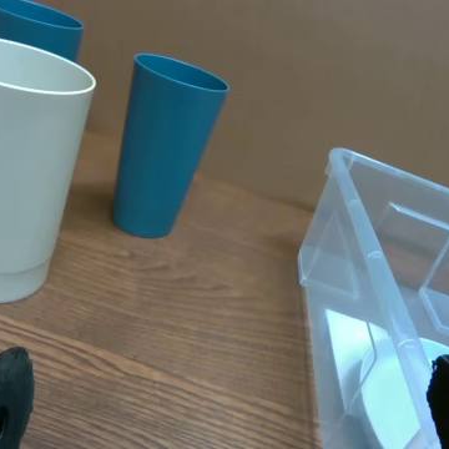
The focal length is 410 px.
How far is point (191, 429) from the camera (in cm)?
26.0
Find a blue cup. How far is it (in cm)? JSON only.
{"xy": [176, 99], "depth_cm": 34.0}
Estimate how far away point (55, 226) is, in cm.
29.0
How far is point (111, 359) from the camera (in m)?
0.283
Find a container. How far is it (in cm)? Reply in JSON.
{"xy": [434, 273], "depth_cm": 51.2}
